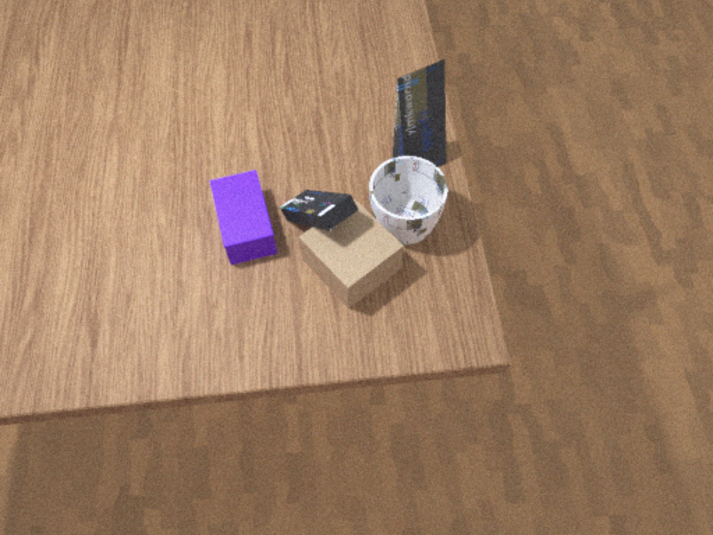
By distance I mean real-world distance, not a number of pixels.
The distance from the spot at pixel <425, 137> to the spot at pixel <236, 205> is 0.263 m.
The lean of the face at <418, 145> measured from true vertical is 13°.
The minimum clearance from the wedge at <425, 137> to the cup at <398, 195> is 0.027 m.
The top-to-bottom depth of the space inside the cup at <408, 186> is 0.073 m.
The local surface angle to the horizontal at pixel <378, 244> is 0°.
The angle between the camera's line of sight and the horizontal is 61°.
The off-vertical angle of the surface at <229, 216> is 90°.
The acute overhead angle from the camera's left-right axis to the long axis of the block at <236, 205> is 74°.
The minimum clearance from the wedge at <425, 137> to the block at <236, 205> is 0.187 m.
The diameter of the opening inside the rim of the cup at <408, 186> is 0.089 m.
